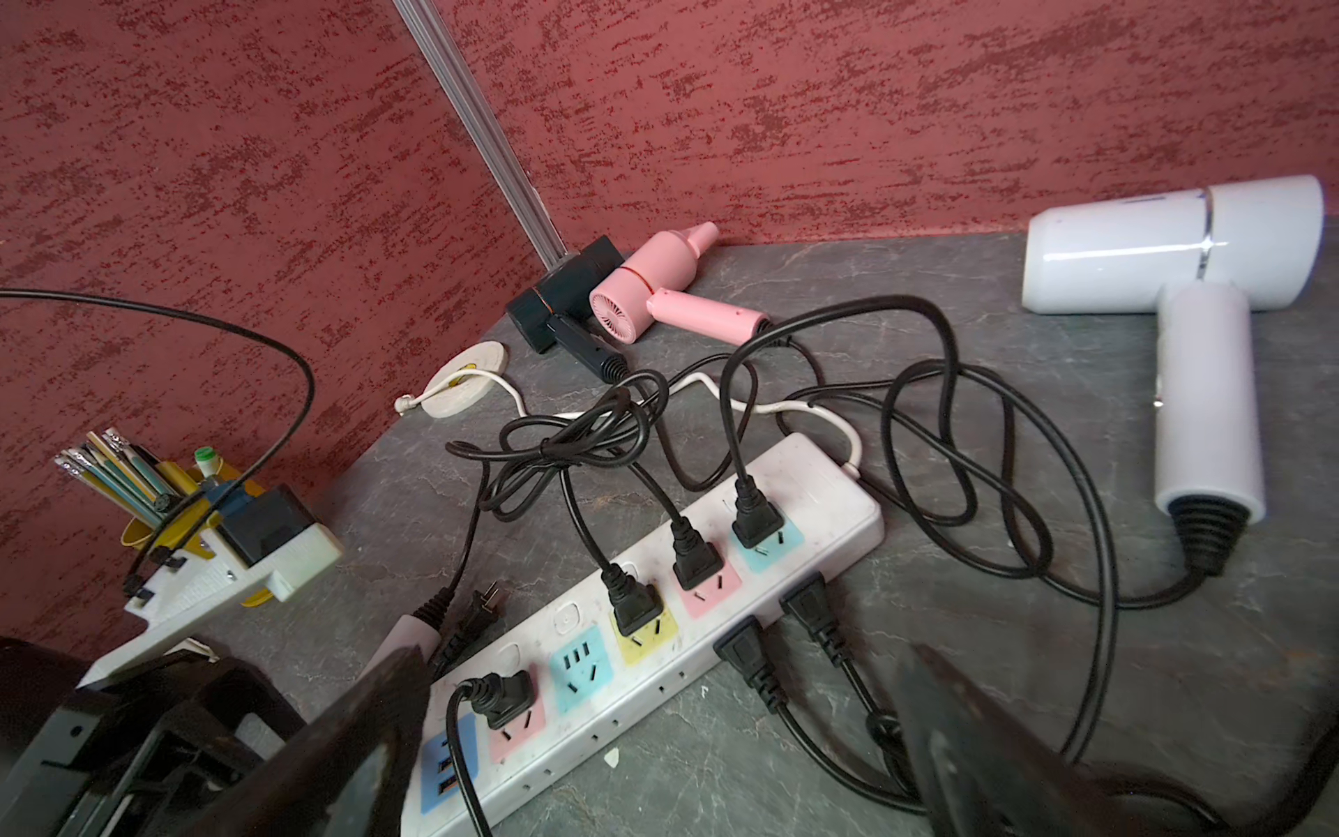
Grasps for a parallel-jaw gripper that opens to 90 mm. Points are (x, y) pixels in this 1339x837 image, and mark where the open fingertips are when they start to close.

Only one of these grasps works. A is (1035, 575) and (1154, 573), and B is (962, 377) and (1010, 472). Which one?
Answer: A

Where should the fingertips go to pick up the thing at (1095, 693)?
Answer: [[1045, 546], [1124, 542]]

